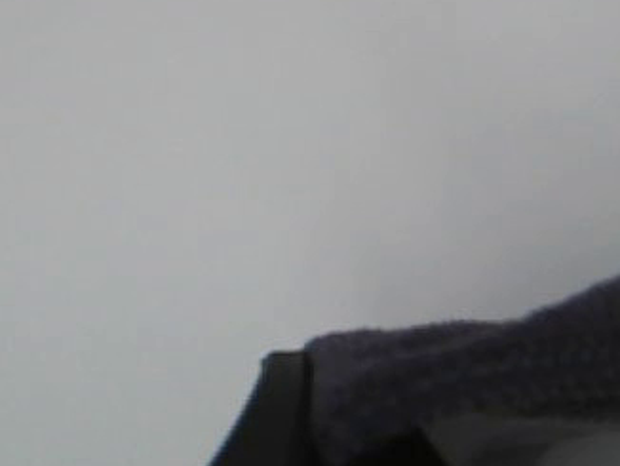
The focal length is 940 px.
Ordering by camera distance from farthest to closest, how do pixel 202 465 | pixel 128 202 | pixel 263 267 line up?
1. pixel 128 202
2. pixel 263 267
3. pixel 202 465

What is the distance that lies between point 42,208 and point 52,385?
11.5cm

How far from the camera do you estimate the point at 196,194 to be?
0.517 m

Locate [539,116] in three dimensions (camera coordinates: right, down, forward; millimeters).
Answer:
(115, -58, 469)

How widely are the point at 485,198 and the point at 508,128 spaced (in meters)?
0.042

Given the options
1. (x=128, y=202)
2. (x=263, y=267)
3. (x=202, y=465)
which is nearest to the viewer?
(x=202, y=465)

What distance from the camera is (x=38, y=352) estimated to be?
49.8cm

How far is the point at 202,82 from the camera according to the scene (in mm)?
559

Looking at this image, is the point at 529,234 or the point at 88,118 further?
the point at 88,118

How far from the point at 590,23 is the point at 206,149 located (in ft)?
0.721

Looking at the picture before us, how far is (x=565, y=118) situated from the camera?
46.3 centimetres

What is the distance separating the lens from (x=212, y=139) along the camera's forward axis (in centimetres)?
53.3

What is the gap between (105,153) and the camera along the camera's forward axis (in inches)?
21.87

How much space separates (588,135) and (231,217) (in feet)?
0.616

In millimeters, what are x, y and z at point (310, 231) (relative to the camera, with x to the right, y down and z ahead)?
(0, -1, 480)

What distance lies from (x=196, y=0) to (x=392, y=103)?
17.1 cm

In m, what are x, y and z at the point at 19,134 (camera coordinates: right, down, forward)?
(-0.182, -0.062, 0.588)

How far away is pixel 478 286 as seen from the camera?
43.4 centimetres

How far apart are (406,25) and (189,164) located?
147 millimetres

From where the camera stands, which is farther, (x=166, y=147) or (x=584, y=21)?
(x=166, y=147)

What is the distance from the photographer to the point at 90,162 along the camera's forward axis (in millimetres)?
556

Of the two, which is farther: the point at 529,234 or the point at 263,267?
the point at 263,267

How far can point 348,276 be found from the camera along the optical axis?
0.459m
